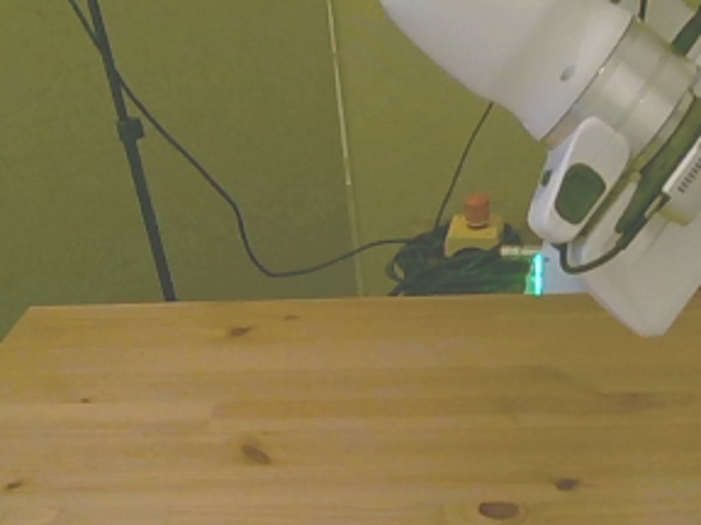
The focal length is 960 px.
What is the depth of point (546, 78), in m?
0.52
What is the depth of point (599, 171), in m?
0.53
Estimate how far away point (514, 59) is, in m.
0.51
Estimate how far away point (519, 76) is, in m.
0.52
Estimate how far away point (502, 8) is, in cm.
50.0
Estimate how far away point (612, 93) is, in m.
0.51
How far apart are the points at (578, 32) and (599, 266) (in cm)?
12.7
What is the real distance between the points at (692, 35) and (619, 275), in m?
0.14
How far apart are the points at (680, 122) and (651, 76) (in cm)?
3.3
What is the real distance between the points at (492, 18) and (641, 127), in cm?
9.8
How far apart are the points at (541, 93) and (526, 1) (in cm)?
4.8
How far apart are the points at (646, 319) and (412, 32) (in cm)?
20.9
